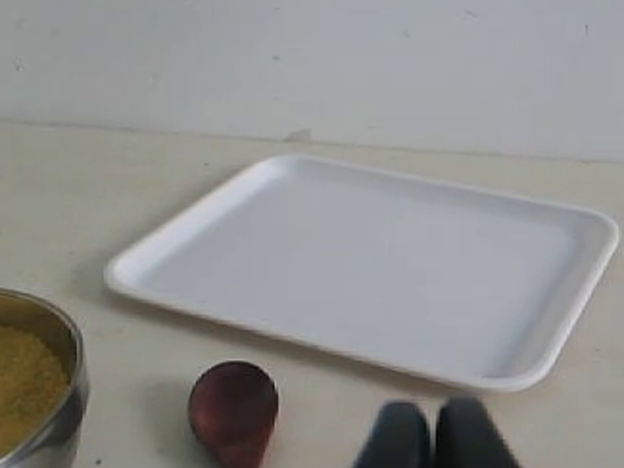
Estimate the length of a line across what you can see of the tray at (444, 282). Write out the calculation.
Physical size ≈ 25.8 cm
Edges: (158, 229), (583, 310)
Size in the image = √((583 − 158)² + (310 − 229)²) = 433 px
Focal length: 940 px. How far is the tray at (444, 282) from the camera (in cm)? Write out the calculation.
Distance from the camera = focal length × physical size / size in the image = 940 × 25.8 / 433 = 56.0 cm
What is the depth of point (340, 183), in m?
0.647
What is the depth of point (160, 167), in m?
0.673
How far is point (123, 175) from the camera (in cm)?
66.3
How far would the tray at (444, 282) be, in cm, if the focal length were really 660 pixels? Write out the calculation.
Distance from the camera = focal length × physical size / size in the image = 660 × 25.8 / 433 = 39.3 cm
